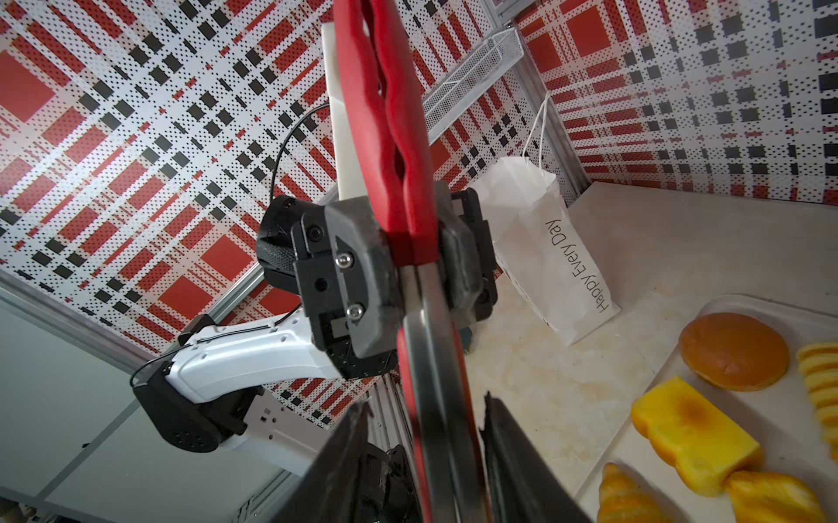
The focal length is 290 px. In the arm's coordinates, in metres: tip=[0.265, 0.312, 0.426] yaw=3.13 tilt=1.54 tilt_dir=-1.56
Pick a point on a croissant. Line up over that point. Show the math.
Croissant: pixel (626, 505)
Where the gripper would land: below the picture
Gap right in the picture: about 0.015 m
Gap up in the picture: about 0.100 m
Picture right, in the arm's axes = (cos(yaw), sin(yaw)) = (cos(3.13), sin(3.13)) = (-1.000, 0.012)
Picture up, in the arm's axes = (-sin(yaw), cos(yaw)) = (-0.012, -1.000)
Move = gap right * picture right + gap up * picture up = 0.015 * (-1.000, 0.012) + 0.100 * (-0.012, -1.000) = (-0.016, -0.100) m
New position = tip + move = (0.265, 0.312) + (-0.016, -0.100) = (0.249, 0.212) m
Distance to move = sqrt((-0.016)^2 + (-0.100)^2) = 0.101 m
Lined up before moving (within 0.02 m)? 0.101 >= 0.02, so no
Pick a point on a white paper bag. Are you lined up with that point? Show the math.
White paper bag: pixel (545, 260)
Where the gripper would land: below the picture
Gap right in the picture: about 0.076 m
Gap up in the picture: about 0.335 m
Picture right, in the arm's axes = (cos(yaw), sin(yaw)) = (cos(3.13), sin(3.13)) = (-1.000, 0.012)
Picture up, in the arm's axes = (-sin(yaw), cos(yaw)) = (-0.012, -1.000)
Move = gap right * picture right + gap up * picture up = 0.076 * (-1.000, 0.012) + 0.335 * (-0.012, -1.000) = (-0.080, -0.334) m
New position = tip + move = (0.265, 0.312) + (-0.080, -0.334) = (0.185, -0.022) m
Distance to move = sqrt((-0.080)^2 + (-0.334)^2) = 0.343 m
Lined up (within 0.02 m)? 0.343 >= 0.02, so no
